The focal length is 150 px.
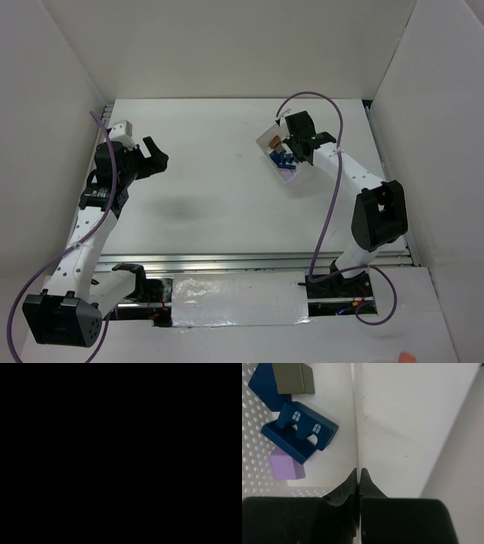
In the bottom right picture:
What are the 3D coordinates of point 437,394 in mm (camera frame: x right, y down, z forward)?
(170, -139, 353)

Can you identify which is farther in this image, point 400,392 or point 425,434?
point 425,434

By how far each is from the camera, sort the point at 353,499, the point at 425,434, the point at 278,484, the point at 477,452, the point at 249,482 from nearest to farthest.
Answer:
the point at 353,499 → the point at 249,482 → the point at 278,484 → the point at 425,434 → the point at 477,452

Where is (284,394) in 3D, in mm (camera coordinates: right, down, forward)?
(-115, -82, 207)

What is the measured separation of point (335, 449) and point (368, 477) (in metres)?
0.140

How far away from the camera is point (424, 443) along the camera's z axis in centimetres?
37.6

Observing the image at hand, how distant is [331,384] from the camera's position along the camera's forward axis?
0.212 m

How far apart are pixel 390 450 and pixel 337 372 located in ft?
0.617

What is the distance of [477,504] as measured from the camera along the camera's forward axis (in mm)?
363

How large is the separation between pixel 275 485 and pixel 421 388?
347mm

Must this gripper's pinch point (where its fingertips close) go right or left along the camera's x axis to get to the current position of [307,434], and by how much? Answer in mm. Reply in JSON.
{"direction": "left", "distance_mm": 80}

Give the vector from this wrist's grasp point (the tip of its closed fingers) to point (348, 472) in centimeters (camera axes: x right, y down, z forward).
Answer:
(-2.6, 1.6, 10.7)

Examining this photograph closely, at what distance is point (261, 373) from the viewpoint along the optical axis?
19.4 cm

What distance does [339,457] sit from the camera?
0.248m

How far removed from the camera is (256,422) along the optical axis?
20.6 cm

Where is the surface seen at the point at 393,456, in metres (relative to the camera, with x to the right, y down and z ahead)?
(0.063, 0.010, 0.341)

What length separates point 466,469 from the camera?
0.406 meters

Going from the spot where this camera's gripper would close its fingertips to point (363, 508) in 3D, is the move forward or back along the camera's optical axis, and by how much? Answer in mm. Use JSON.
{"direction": "back", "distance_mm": 116}

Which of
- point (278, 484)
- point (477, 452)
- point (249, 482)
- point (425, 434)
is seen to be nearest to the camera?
point (249, 482)

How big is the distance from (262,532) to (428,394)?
38.2cm

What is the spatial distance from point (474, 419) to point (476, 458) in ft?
0.377

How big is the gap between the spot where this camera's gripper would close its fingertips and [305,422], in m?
0.118

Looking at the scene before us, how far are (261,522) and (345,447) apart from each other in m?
0.212

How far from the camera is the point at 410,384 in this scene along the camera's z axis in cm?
30.8

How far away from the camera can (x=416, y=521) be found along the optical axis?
0.031 metres

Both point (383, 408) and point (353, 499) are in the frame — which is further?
point (383, 408)

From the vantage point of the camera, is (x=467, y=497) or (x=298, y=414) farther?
(x=467, y=497)
